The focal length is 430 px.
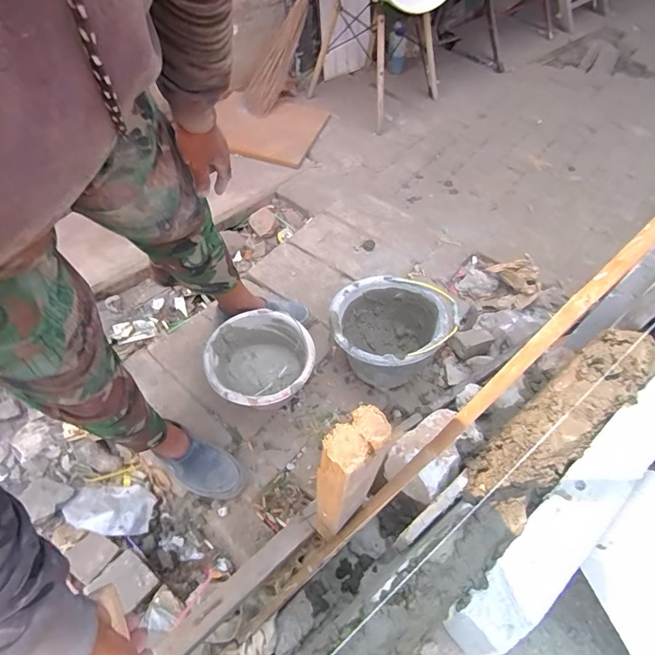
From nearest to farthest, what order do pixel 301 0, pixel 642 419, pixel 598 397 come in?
pixel 598 397
pixel 642 419
pixel 301 0

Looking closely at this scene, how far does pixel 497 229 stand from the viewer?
1581 millimetres

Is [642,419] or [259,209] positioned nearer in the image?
[642,419]

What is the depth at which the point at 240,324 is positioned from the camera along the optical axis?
1086 mm

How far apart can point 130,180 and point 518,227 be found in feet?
4.700

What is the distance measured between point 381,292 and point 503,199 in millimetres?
842

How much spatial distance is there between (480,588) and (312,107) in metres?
1.951

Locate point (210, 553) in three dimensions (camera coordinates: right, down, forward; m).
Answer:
(-0.265, 0.514, 0.975)

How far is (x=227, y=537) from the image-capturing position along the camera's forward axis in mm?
985

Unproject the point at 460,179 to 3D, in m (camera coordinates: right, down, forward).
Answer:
(0.529, -0.588, 1.711)

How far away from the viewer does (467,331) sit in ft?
4.087

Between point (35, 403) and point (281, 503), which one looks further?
point (281, 503)

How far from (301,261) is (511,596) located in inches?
43.63

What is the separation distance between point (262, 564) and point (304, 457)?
33.9 centimetres

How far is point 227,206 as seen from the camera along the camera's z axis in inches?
62.57

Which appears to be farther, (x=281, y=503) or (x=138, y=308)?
(x=138, y=308)

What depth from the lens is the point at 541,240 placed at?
1.576 meters

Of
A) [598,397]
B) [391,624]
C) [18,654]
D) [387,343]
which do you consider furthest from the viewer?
[387,343]

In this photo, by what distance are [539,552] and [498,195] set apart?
1411 mm

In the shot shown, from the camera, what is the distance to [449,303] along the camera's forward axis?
1.097m

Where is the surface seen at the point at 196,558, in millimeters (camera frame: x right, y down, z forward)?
(-298, 525, 978)

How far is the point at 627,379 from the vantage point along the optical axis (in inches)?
29.35

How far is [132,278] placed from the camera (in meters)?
1.402
